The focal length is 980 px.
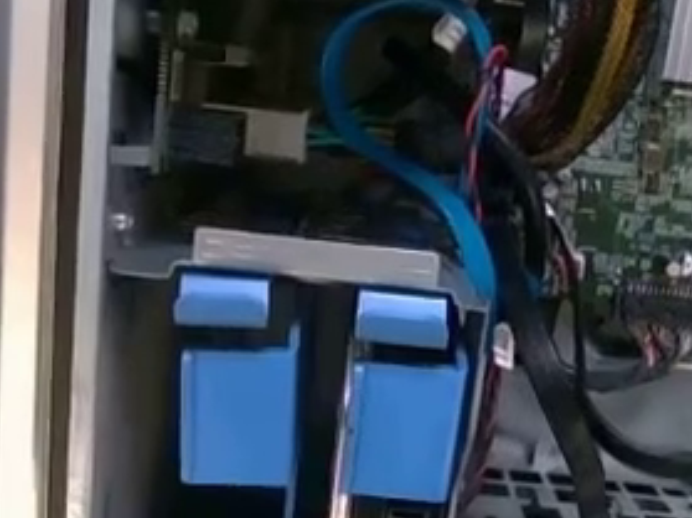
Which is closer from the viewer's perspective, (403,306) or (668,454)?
(403,306)

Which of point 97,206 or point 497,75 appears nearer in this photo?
point 97,206

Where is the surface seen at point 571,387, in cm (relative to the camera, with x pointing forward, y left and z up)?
(21.3, -4.9, -2.8)

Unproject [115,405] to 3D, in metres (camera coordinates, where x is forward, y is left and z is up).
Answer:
(0.190, 0.045, -0.029)

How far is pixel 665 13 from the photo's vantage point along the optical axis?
294 millimetres

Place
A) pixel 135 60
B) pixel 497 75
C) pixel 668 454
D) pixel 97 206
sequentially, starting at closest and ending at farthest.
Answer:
pixel 97 206, pixel 135 60, pixel 497 75, pixel 668 454

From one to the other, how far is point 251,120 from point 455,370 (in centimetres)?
7.9

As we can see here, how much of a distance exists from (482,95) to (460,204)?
0.02 metres

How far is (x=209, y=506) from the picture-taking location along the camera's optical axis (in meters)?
0.32

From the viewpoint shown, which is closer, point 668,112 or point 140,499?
point 140,499

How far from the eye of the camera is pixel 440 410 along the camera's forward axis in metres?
0.18

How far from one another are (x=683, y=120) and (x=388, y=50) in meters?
0.11

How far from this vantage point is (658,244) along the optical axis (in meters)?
0.31

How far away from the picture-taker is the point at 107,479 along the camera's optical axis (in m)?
0.20

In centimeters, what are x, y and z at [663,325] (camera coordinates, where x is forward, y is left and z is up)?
(31.0, -10.1, -2.2)

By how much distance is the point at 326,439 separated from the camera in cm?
20.0

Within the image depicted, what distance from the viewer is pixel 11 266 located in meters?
0.34

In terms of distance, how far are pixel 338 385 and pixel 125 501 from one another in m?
0.06

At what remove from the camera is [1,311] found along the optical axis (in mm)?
344

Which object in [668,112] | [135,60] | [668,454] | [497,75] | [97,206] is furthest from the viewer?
[668,454]

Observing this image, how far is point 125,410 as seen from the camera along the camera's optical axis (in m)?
0.20

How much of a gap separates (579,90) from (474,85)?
0.092 ft

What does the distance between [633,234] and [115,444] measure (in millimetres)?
183
